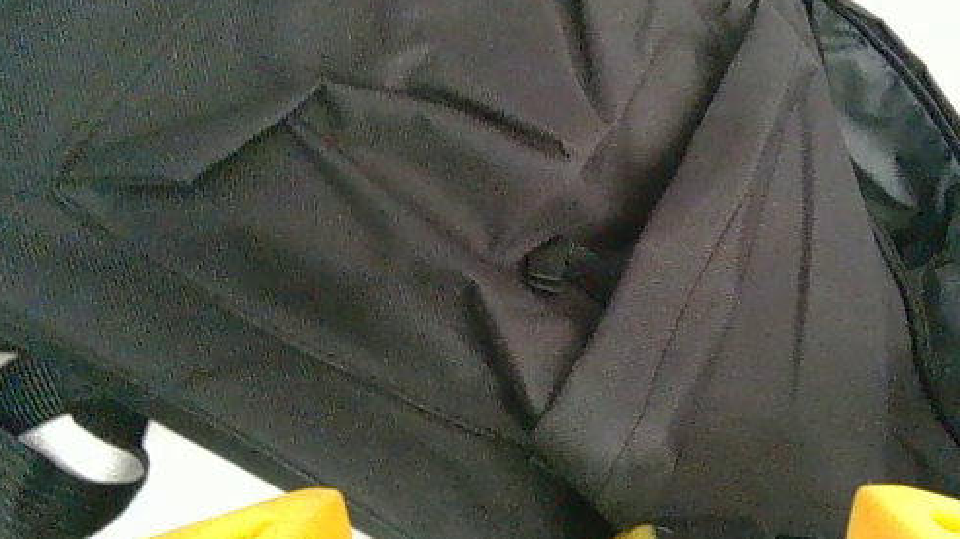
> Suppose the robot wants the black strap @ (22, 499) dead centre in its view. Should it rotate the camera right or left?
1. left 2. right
1
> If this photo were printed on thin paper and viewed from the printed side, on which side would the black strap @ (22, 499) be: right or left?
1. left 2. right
1
